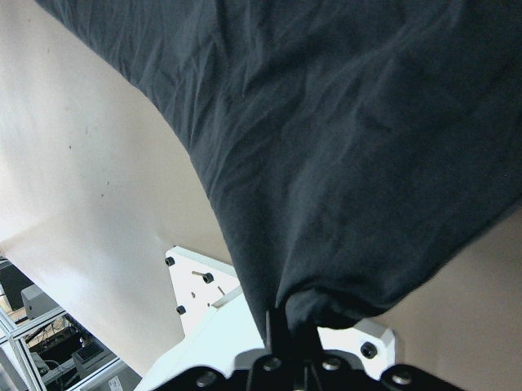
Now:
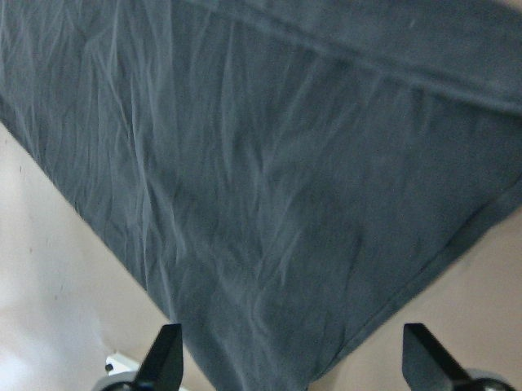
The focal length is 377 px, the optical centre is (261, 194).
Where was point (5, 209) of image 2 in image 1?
[37, 105]
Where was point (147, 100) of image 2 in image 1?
out of view
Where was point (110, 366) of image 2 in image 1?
[171, 259]
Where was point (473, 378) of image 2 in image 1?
on the gripper
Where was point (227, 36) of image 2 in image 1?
out of view
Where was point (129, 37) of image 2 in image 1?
out of view
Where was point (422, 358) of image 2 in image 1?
on the gripper
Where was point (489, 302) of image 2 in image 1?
out of view
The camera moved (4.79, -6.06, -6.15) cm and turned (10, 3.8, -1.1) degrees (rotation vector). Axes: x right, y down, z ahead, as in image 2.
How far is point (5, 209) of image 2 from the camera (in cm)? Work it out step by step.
Match in image 1: (37, 105)
Lens distortion: small
With the camera's turn undone = (37, 105) rotated by (-10, -3.8, 1.1) degrees = (10, 166)
Disparity in y = 166 − 209 = -43 px
Pixels from centre = 166 − 194 = -28 px
Depth = (focal length × move down − pixels from centre × move ahead) / disparity = (377 × (-6.06) − (-28) × (-6.15)) / (-43) = (-2284.62 − 172.2) / (-43) = -2456.82 / (-43) = 57.1 cm
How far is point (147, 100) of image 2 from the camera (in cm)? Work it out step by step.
Match in image 1: out of view, so can't triangulate
Depth by eye ≈ 31.1 cm
